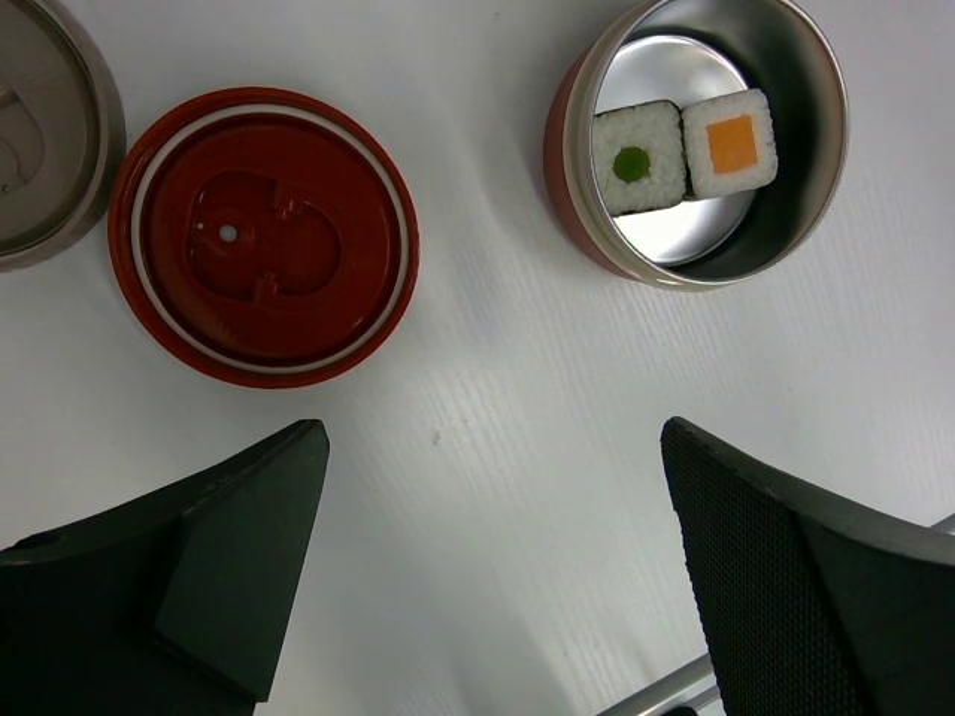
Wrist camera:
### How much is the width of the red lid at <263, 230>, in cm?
11.8 cm

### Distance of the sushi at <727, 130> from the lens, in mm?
242 mm

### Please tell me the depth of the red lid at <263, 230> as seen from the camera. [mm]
237 mm

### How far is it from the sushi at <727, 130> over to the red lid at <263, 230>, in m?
0.197 m

